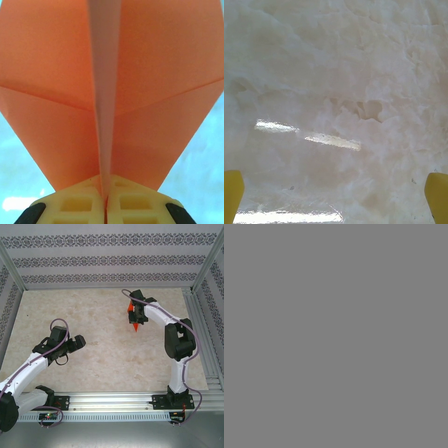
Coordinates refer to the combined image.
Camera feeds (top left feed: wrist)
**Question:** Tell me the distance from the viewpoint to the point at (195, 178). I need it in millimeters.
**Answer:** 151 millimeters.

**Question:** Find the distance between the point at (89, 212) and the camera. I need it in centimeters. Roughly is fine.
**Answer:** 6 centimeters.

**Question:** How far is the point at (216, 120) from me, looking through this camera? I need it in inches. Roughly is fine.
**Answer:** 6 inches.

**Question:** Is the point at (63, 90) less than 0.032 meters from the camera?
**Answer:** No.

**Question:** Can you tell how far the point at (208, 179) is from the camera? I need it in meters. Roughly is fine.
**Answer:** 0.15 meters.

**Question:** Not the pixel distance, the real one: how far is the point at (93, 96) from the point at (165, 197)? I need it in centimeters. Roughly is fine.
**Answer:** 5 centimeters.

